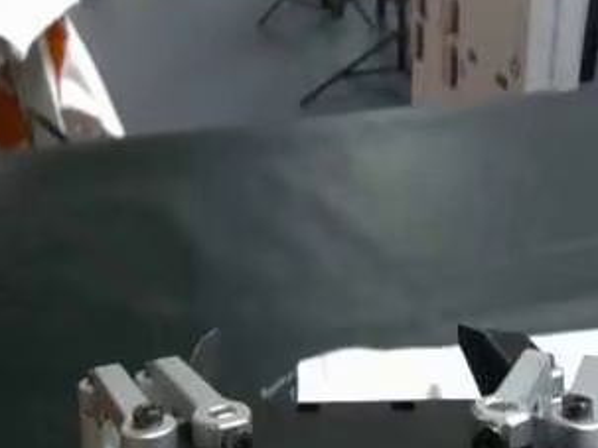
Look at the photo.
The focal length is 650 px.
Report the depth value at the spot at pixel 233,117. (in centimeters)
Somewhere near 231.3 cm.
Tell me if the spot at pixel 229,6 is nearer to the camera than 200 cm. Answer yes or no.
No
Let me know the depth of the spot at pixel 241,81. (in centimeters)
Its depth is about 258.8 cm.
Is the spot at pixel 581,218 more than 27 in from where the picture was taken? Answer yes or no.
No
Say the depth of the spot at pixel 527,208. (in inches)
That's 12.7 in.
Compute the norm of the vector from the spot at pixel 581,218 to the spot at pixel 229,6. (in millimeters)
I get 3377 mm.
